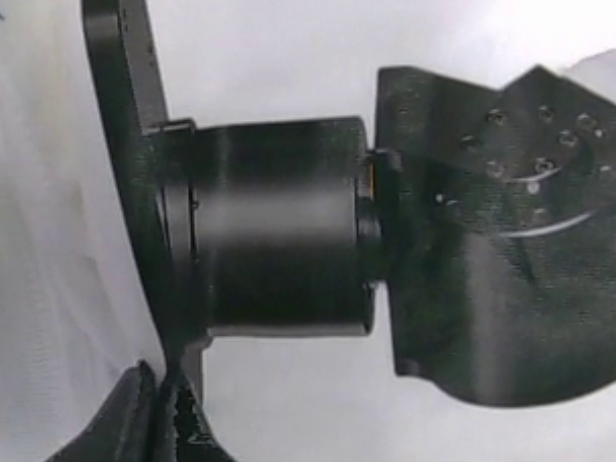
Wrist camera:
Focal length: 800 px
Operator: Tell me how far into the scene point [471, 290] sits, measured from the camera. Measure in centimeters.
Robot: 14.6
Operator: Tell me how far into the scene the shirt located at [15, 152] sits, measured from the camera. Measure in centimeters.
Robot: 14.7
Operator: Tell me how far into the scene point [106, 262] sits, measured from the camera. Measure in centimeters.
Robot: 14.6
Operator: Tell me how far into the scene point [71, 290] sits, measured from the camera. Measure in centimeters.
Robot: 15.2
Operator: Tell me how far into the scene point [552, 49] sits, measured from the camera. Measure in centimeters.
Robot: 15.5
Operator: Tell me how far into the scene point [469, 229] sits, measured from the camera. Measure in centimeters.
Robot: 14.4
